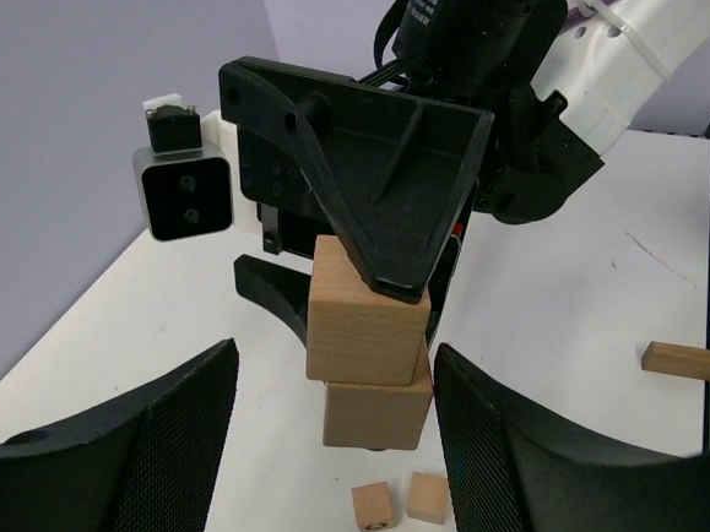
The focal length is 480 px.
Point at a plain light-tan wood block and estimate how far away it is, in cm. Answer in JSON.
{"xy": [366, 335], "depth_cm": 12.5}
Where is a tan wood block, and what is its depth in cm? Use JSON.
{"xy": [368, 417], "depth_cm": 14.4}
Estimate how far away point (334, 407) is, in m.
0.141
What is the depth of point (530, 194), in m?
0.276
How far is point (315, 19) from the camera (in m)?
0.793
